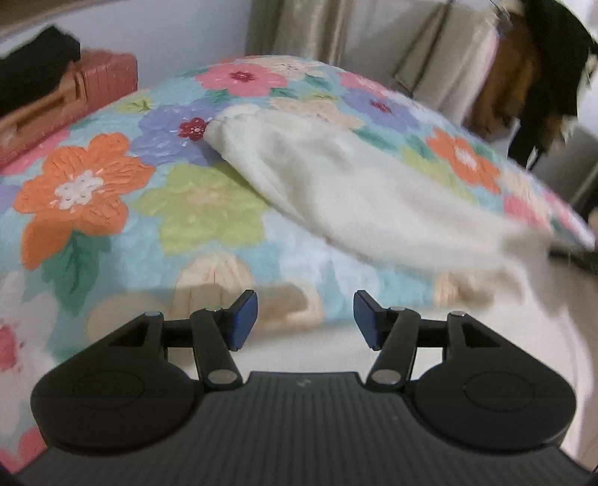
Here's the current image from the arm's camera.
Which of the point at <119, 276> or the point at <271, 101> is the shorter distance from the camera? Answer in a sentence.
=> The point at <119, 276> is closer.
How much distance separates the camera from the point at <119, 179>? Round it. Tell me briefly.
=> Estimated at 23 centimeters.
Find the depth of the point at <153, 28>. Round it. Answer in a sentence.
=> It's 59 centimeters away.
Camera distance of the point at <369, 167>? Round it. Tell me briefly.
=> Looks like 28 centimeters.
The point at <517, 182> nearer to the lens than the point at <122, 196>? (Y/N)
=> N
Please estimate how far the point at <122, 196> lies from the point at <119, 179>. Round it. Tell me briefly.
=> About 3 centimeters apart.
